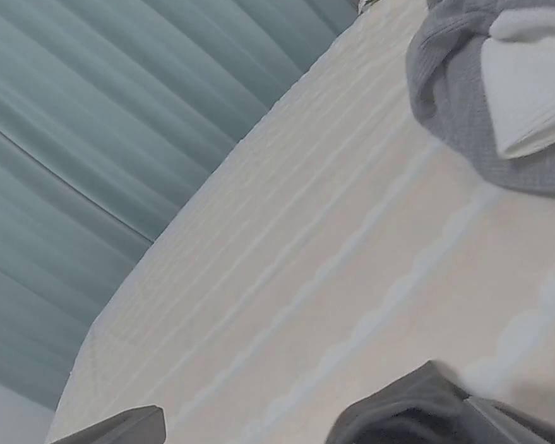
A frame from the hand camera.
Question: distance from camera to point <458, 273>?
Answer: I'd say 16 centimeters.

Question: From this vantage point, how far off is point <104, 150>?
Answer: I'd estimate 128 centimeters.

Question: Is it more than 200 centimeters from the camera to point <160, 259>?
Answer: nope

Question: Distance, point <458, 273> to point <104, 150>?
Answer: 142 centimeters

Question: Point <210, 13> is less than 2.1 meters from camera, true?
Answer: yep

